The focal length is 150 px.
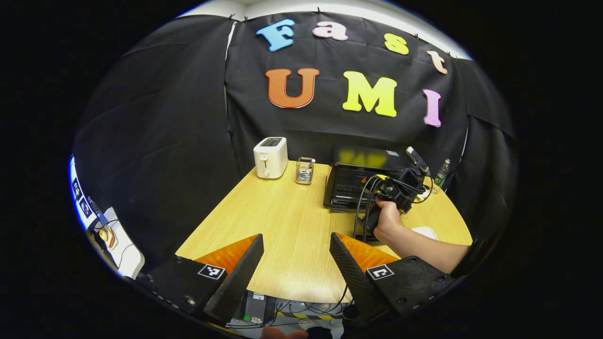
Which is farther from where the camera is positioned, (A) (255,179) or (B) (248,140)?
(B) (248,140)

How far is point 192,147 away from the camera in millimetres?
607

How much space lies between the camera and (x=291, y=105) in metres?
0.762

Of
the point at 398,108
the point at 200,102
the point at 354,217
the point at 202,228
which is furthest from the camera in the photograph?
the point at 398,108

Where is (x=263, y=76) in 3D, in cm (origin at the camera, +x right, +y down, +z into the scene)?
(-21.0, -62.1, 66.4)

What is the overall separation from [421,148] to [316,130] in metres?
0.709

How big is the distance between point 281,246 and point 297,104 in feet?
2.533

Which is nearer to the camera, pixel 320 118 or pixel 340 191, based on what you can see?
pixel 340 191

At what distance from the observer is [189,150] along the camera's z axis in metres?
0.593

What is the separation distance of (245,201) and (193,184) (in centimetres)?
41.3

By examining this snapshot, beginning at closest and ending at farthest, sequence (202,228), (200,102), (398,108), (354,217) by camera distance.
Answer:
(202,228)
(354,217)
(200,102)
(398,108)

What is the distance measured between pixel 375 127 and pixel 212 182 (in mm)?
1029

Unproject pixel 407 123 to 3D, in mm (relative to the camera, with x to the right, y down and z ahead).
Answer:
(648, -344, 696)

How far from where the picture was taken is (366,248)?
106mm

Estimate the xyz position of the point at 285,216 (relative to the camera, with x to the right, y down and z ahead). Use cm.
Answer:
(-4.8, 15.6, 46.2)

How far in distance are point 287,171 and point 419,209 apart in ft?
2.096

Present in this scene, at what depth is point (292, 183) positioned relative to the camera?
2.069 ft

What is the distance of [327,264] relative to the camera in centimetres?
30.7

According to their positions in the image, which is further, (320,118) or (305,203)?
(320,118)

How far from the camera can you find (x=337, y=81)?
67.6 centimetres

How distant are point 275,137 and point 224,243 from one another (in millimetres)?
644

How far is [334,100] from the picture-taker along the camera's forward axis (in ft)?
2.413

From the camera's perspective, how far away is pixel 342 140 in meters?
0.818
